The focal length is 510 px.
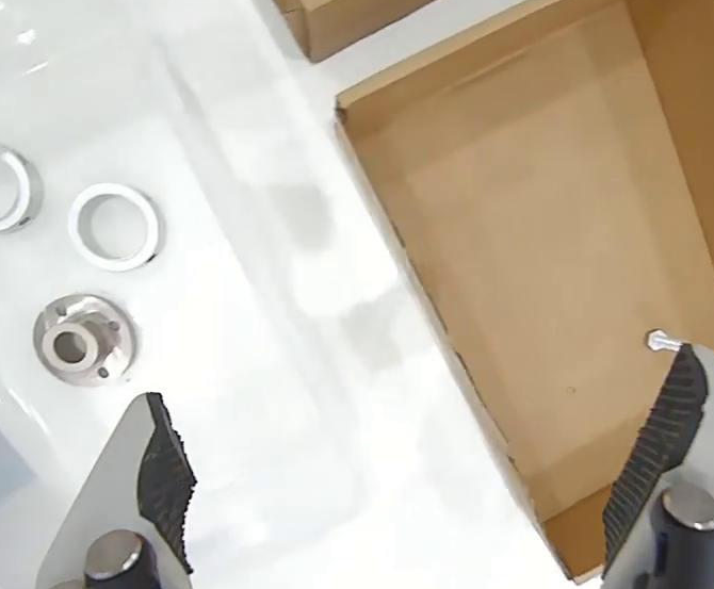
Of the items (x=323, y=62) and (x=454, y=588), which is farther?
(x=454, y=588)

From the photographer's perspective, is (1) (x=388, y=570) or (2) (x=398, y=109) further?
(1) (x=388, y=570)

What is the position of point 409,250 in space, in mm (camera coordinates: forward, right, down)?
(336, 30, -27)

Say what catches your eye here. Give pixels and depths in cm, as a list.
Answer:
- small bolt (660,343): 33.6 cm
- flange (86,343): 32.3 cm

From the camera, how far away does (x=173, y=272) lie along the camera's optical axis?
0.332 m

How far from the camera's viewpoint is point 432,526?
1.170 feet

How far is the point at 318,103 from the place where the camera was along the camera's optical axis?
0.326 m

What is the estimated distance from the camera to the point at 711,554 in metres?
0.064

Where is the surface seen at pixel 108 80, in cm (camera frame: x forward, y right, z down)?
(32.1, -14.0, -11.8)

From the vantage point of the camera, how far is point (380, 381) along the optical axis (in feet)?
1.132

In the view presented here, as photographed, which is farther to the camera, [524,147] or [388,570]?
[388,570]

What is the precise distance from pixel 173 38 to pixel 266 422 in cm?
23.2

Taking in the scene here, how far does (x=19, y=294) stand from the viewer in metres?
0.330

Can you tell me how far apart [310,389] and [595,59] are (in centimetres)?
28.3

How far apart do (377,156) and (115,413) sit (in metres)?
0.231

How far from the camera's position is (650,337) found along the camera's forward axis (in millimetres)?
338

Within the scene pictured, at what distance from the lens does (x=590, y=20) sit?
12.74 inches

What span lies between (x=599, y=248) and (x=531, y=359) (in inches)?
3.52
